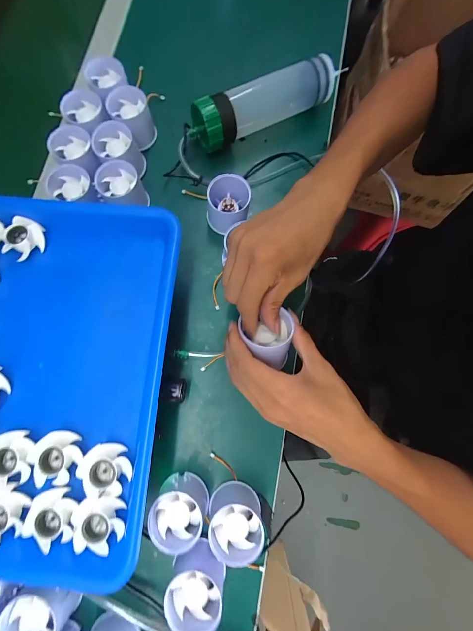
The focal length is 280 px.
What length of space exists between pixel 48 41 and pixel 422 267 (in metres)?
1.478

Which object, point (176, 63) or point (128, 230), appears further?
point (176, 63)

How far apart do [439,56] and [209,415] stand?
0.439 m

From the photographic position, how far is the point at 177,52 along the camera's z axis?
2.151 feet

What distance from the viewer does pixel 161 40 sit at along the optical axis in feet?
2.036

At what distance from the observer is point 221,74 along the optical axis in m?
0.772

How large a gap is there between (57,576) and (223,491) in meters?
0.159

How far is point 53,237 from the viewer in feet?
0.943

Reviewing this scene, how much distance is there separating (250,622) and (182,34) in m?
0.987

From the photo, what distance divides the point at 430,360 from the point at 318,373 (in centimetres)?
26.8

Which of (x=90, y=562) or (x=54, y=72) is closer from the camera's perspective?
(x=90, y=562)

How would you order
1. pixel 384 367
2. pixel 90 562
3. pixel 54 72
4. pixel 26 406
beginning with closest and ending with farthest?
pixel 90 562 < pixel 26 406 < pixel 384 367 < pixel 54 72

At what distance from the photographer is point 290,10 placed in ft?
2.093

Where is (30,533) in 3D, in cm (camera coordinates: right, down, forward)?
(-17.1, 18.1, 21.8)

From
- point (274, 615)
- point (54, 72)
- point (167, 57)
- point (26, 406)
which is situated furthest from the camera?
point (54, 72)

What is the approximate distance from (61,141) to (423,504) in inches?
21.95

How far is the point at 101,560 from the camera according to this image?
22.3cm

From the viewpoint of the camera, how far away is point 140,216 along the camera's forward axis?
0.281 meters

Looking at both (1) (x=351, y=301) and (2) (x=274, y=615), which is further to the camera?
(2) (x=274, y=615)

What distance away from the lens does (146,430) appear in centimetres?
28.1

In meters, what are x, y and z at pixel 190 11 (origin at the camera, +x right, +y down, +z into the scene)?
(-0.090, -0.582, 0.536)

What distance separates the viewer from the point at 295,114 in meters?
0.408

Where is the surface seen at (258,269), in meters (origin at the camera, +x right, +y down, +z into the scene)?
(0.016, -0.034, 0.211)
